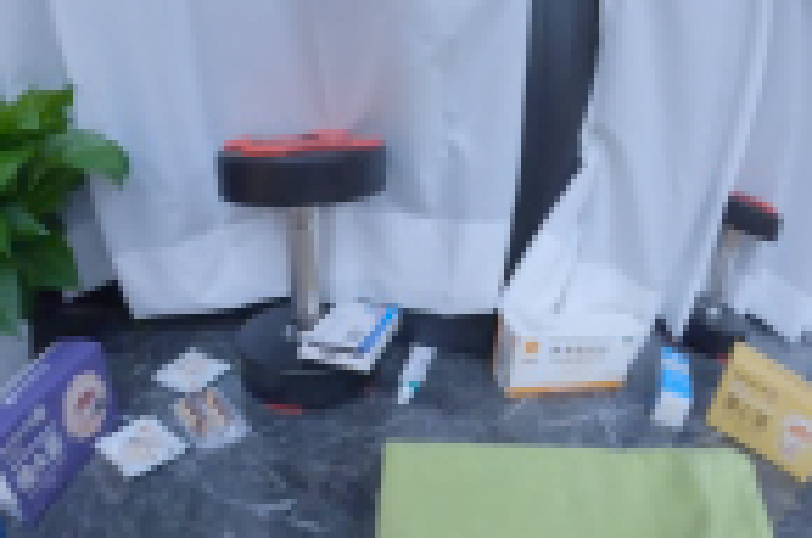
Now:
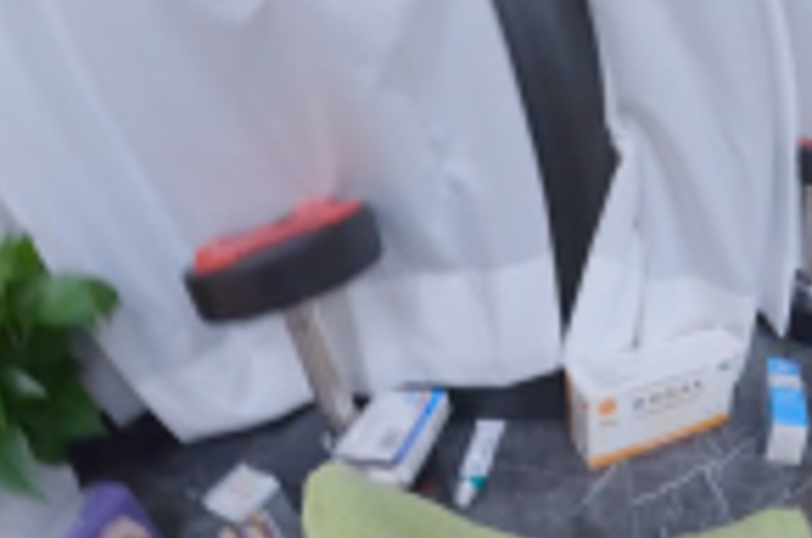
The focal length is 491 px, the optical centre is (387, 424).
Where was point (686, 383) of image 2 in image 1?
[594, 346]
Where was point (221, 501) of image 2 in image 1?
[170, 376]
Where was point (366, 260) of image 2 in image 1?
[374, 187]
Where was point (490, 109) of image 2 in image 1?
[499, 101]
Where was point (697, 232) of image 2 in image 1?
[627, 234]
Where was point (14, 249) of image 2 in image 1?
[51, 98]
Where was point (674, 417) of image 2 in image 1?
[579, 370]
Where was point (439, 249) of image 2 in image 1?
[423, 195]
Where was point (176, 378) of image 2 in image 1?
[155, 254]
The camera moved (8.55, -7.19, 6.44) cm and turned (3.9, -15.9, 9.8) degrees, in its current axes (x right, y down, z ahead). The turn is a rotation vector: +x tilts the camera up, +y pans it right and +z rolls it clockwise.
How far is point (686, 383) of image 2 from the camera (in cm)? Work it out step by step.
Match in image 1: (594, 346)
Lens distortion: too large to triangulate
Depth ≈ 38.0 cm
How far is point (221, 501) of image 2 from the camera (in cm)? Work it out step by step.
Match in image 1: (170, 376)
Lens distortion: too large to triangulate
Depth ≈ 53.2 cm
